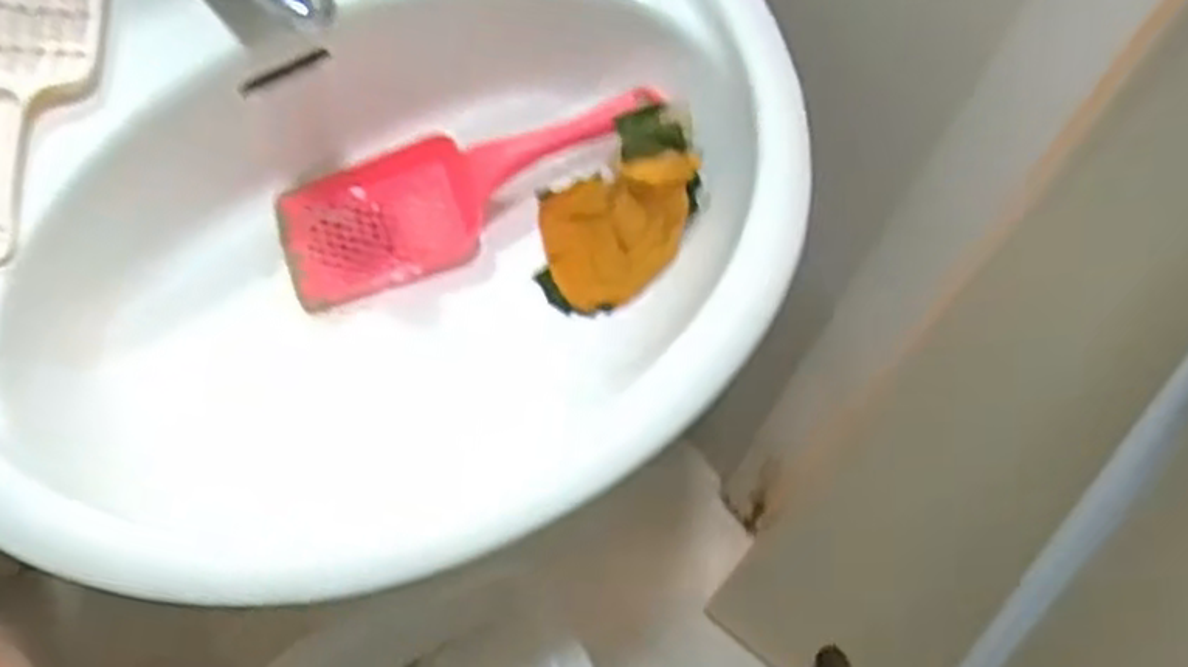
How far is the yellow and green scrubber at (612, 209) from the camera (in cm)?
69.1
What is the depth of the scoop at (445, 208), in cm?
72.4
